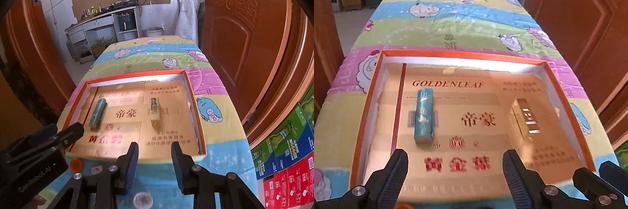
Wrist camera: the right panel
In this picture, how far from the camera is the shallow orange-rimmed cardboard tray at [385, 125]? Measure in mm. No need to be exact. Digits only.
237
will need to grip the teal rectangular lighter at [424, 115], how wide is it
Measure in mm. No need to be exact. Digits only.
25
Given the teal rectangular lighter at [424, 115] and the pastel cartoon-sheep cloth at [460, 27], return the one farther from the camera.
pastel cartoon-sheep cloth
